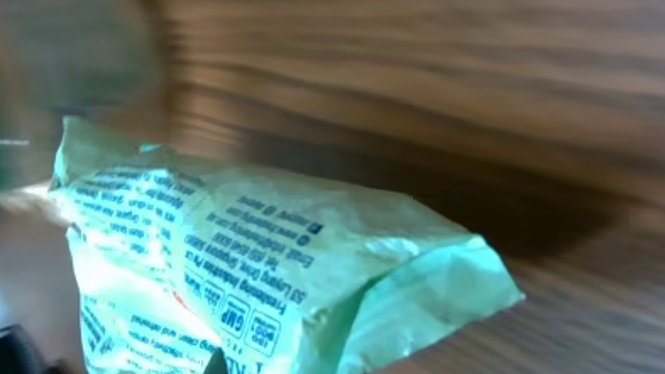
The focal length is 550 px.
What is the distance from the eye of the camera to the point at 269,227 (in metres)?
0.09

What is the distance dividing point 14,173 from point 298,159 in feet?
0.29

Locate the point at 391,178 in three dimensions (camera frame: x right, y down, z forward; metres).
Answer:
(0.014, -0.002, 0.130)

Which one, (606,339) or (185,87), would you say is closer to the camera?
(606,339)

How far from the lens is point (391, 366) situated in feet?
0.50

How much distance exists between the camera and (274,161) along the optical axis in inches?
6.39

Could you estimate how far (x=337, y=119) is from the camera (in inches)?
5.40

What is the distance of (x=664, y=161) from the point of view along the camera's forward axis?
8.7 cm

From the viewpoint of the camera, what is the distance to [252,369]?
7.3 centimetres

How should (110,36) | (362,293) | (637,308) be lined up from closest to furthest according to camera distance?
1. (362,293)
2. (637,308)
3. (110,36)

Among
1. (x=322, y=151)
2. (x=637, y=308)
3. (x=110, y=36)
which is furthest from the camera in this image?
(x=110, y=36)

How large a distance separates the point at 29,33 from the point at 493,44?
13.1 cm

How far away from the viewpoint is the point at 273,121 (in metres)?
0.16

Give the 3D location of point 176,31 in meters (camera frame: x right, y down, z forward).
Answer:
(-0.052, -0.052, 0.180)

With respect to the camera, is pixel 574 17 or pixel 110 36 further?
pixel 110 36

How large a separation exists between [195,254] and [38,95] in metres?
0.10

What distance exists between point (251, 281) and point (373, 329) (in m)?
0.02

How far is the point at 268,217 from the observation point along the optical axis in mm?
88

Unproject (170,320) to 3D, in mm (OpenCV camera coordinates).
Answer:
(-32, 26, 107)

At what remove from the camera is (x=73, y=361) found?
1.625 ft

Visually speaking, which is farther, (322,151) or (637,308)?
(322,151)

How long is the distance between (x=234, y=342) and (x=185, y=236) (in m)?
0.03

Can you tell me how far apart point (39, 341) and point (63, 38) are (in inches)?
22.48
